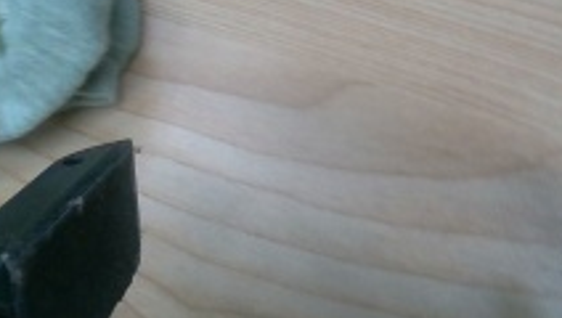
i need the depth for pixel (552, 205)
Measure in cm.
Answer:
About 12.5 centimeters
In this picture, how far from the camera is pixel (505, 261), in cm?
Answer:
About 12.1 centimeters
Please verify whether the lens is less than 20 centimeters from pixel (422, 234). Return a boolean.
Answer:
True
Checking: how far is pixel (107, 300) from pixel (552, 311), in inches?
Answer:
About 3.4 inches
